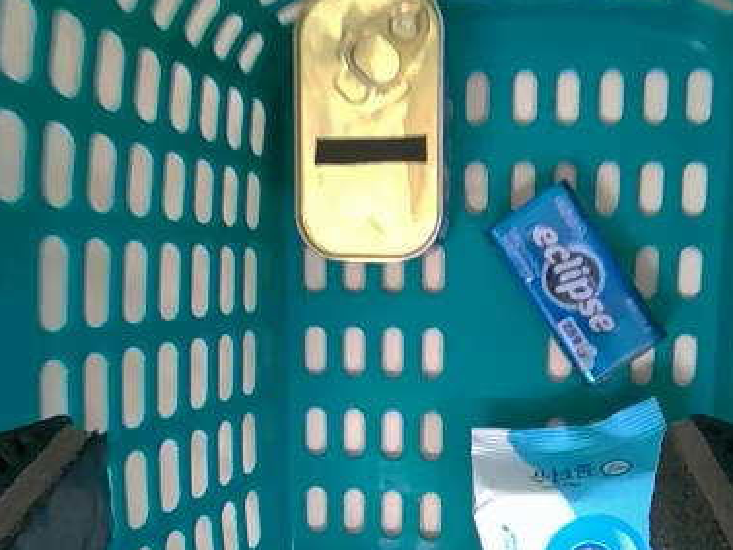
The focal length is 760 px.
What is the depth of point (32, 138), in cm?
19.2
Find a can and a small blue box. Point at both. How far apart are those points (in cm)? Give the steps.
Can: pixel (370, 119), depth ≈ 28.0 cm
Small blue box: pixel (580, 282), depth ≈ 30.5 cm
Difference in the image plane ≈ 10.0 cm
Depth difference = 30.5 − 28.0 = 2.5 cm
Distance = √(difference in the image plane² + depth difference²) = √(10.0² + 2.5²) = 10.3 cm
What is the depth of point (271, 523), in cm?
34.0
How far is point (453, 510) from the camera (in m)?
0.347
